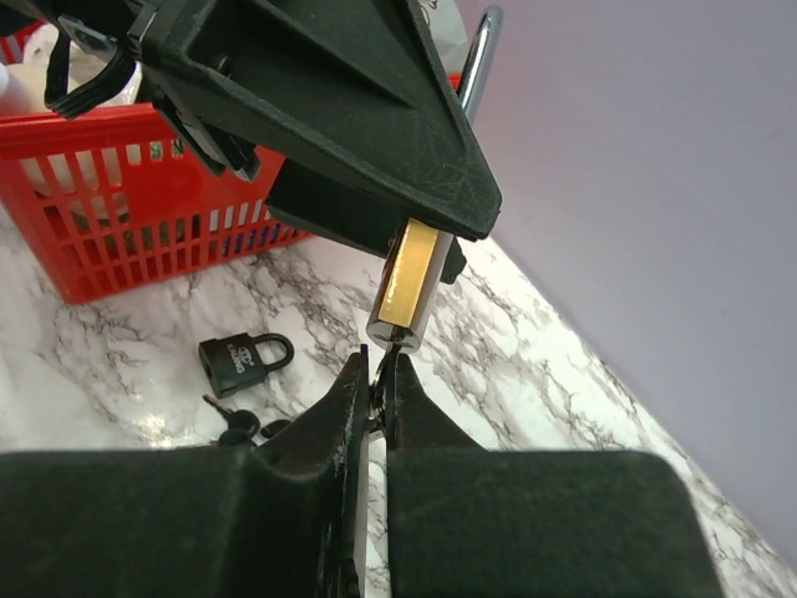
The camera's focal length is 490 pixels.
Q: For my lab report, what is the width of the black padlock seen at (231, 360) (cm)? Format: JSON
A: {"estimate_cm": 5.3}
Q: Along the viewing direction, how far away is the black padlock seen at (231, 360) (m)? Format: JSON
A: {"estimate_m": 0.464}
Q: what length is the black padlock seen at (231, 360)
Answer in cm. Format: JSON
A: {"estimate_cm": 8.9}
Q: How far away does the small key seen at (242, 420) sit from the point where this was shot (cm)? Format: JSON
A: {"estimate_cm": 45.0}
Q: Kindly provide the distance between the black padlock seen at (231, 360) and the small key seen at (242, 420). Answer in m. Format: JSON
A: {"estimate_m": 0.057}
